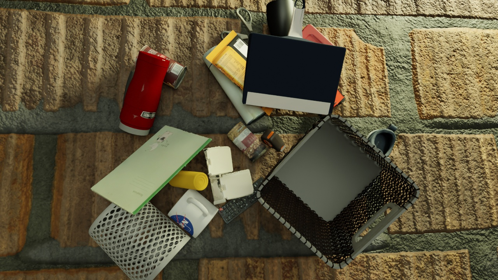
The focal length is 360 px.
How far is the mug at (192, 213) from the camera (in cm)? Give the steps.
Opposite edges: (178, 200), (207, 224)
Actual size across the line of sight ≈ 9.4 cm
Size in pixels = √((207 − 178)² + (224 − 200)²) = 38 px
Depth = focal length × actual size / size in pixels = 360 × 9.4 / 38 = 89.1 cm
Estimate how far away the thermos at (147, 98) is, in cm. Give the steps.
Opposite edges: (154, 54), (132, 134)
Actual size across the line of sight ≈ 21.0 cm
Size in pixels = √((154 − 132)² + (134 − 54)²) = 83 px
Depth = focal length × actual size / size in pixels = 360 × 21.0 / 83 = 91.1 cm
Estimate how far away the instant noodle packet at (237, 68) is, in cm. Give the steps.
Opposite edges: (209, 53), (272, 111)
Actual size across the line of sight ≈ 23.2 cm
Size in pixels = √((272 − 209)² + (111 − 53)²) = 86 px
Depth = focal length × actual size / size in pixels = 360 × 23.2 / 86 = 97.1 cm
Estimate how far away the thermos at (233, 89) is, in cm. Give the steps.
Opposite edges: (206, 52), (257, 120)
Actual size across the line of sight ≈ 23.5 cm
Size in pixels = √((257 − 206)² + (120 − 52)²) = 85 px
Depth = focal length × actual size / size in pixels = 360 × 23.5 / 85 = 99.5 cm
